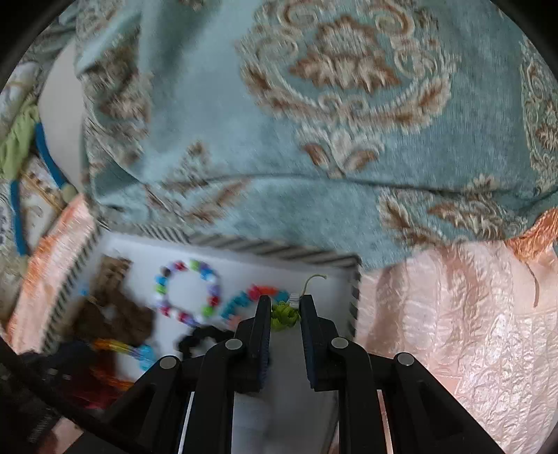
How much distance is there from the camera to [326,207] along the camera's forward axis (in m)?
0.200

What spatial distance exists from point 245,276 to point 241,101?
17.3cm

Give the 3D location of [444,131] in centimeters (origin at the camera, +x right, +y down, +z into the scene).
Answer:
(15.3, -10.9, 13.5)

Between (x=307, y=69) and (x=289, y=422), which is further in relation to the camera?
(x=307, y=69)

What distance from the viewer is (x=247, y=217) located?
0.211 metres

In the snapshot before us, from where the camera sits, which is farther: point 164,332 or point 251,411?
point 164,332

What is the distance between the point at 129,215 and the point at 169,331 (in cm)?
20.5

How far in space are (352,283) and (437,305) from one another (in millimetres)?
72

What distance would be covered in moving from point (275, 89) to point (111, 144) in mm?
263

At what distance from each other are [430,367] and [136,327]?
239mm

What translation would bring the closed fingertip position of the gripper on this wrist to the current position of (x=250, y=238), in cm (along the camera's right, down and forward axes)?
(-2.4, -4.4, 3.1)

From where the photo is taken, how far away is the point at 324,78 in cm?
14.8

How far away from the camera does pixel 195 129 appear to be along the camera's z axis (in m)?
0.213

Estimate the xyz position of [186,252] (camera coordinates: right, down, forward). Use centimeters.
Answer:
(-9.3, 0.5, 19.8)

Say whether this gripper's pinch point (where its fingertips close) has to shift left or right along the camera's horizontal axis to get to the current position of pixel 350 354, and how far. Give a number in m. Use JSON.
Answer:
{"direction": "right", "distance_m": 0.025}

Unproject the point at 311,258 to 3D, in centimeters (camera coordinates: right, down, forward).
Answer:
(2.2, 0.7, 15.6)

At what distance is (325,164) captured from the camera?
0.192 m

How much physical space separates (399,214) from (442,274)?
6.9cm

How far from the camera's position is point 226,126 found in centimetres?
19.8

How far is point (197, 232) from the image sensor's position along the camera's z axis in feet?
0.569

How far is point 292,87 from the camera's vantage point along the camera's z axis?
0.160 meters

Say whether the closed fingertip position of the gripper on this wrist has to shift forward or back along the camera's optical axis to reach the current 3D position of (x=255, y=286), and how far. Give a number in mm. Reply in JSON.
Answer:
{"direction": "forward", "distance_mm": 41}

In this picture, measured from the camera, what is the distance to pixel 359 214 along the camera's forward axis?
19.1 cm

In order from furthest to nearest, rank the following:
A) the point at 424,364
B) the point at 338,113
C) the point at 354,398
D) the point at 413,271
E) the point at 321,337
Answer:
1. the point at 338,113
2. the point at 413,271
3. the point at 424,364
4. the point at 321,337
5. the point at 354,398

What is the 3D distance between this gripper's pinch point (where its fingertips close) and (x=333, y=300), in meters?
0.047

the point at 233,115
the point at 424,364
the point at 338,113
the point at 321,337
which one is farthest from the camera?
the point at 233,115

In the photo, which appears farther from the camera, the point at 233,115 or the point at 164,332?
the point at 233,115
